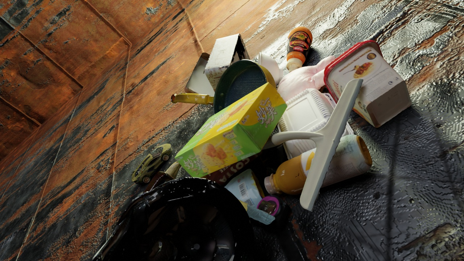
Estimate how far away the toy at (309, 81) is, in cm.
77.9
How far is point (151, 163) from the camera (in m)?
0.998
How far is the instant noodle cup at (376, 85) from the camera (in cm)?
61.2
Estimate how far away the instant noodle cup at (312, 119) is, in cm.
68.5
